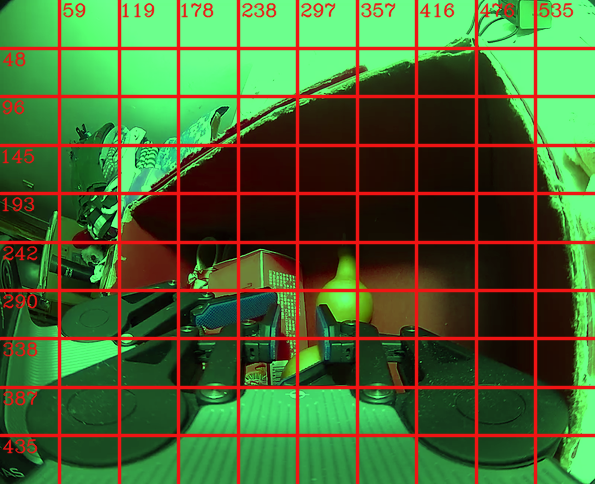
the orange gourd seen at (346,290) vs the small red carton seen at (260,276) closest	orange gourd
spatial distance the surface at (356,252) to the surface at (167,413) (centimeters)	19.1
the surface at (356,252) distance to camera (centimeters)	21.9
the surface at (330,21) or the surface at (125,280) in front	surface at (125,280)
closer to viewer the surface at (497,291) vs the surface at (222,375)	surface at (222,375)
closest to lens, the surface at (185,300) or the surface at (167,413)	surface at (167,413)
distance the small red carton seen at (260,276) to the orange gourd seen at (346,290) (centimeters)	6.5
